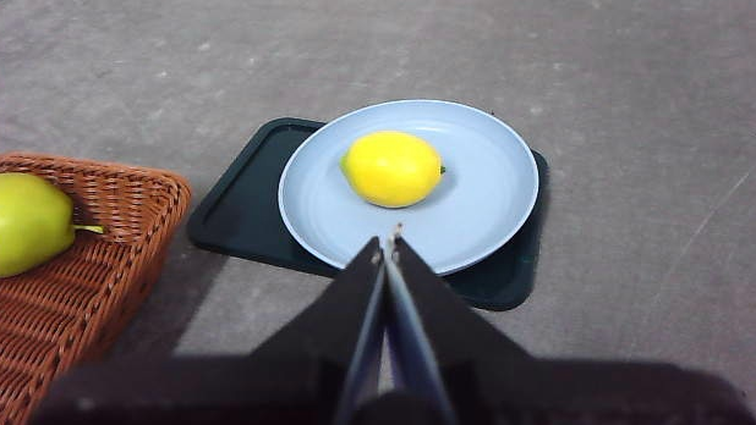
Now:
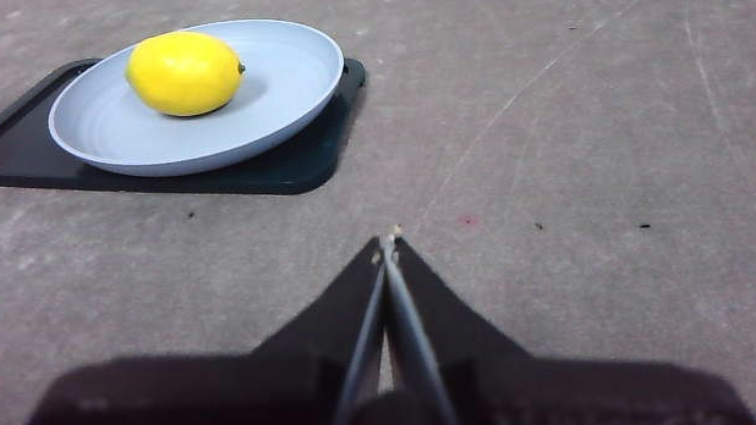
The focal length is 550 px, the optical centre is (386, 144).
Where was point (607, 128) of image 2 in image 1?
out of view
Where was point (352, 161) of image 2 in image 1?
[546, 279]
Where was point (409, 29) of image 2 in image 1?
[584, 113]
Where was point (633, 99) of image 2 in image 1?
out of view
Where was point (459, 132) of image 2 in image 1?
[651, 260]
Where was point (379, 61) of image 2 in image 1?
[558, 152]
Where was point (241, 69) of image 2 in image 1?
[442, 170]
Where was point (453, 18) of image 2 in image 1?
[630, 103]
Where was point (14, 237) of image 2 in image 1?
[257, 316]
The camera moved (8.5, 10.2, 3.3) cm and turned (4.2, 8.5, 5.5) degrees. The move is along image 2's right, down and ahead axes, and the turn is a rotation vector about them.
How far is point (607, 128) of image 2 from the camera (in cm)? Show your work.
In image 1: out of view, so can't triangulate
Estimated depth ≈ 35.7 cm
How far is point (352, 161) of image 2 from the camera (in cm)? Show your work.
In image 1: (546, 279)
Lens distortion: small
Corrected for the turn = (546, 279) rotated by (-4.2, -8.5, -5.5) degrees = (477, 305)
Parallax in y = 305 − 161 = 144 px
Pixels from centre = 305 − 144 = 161 px
Depth = (focal length × move down − pixels from centre × move ahead) / parallax = (550 × 10.2 − 161 × 3.3) / 144 = (5610 − 531.3) / 144 = 5078.7 / 144 = 35.3 cm
